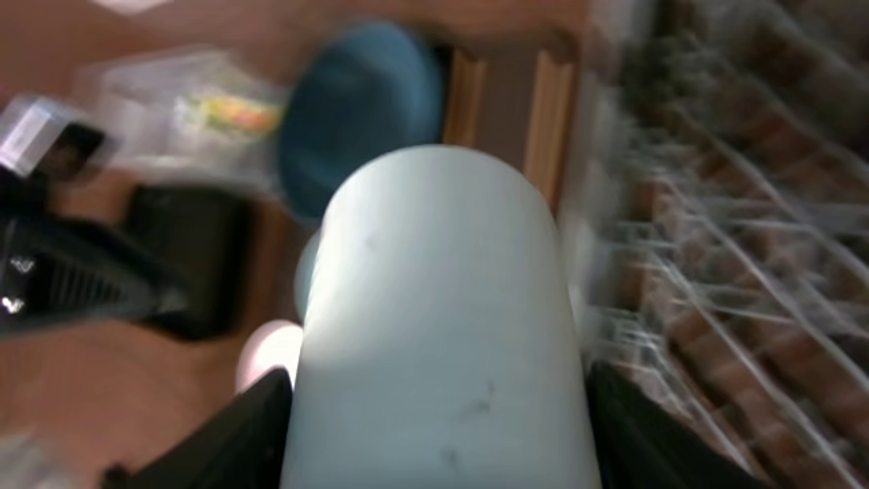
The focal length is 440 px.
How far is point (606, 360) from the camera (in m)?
0.305
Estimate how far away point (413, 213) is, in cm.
9.7
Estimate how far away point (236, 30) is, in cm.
60.7
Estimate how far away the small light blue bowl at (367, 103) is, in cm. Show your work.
True size ≈ 19.7 cm
Opposite edges: (277, 164), (435, 58)
Apparent size = √((435 - 277)² + (164 - 58)²) = 190 px
Depth = focal length · true size / apparent size = 440 · 19.7 / 190 = 45.6 cm
